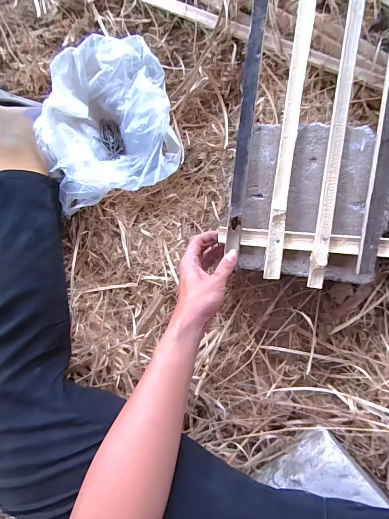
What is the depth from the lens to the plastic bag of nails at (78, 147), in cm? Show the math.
Opposite edges: (87, 36), (142, 187)
Actual size across the view ≈ 26.4 cm
Size in the image = √((142 − 87)² + (187 − 36)²) = 161 px
Focal length ≈ 310 px
Distance = focal length × actual size ÷ size in the image = 310 × 26.4 ÷ 161 = 50.8 cm
